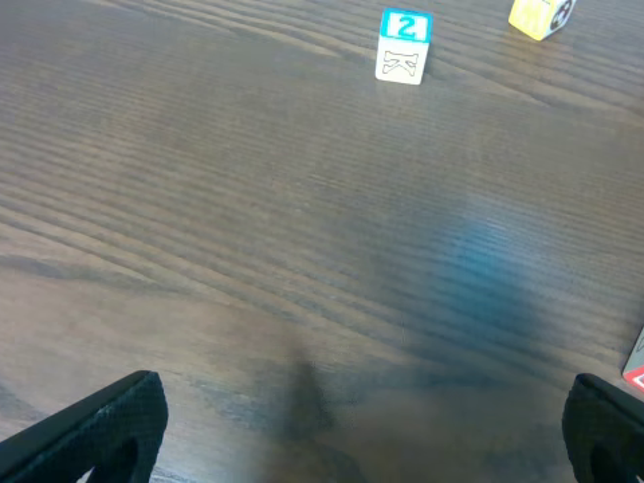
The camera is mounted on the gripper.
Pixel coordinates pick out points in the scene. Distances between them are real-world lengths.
Euclidean distance the spot at pixel (468, 342) to the spot at pixel (455, 144) - 0.118 m.
est. distance the spot at pixel (73, 122) to the spot at pixel (154, 409) - 0.218 m.
camera depth of the spot at pixel (455, 377) - 0.181 m.
depth to the spot at pixel (154, 409) - 0.096 m.
measured depth of the spot at pixel (468, 342) - 0.188 m.
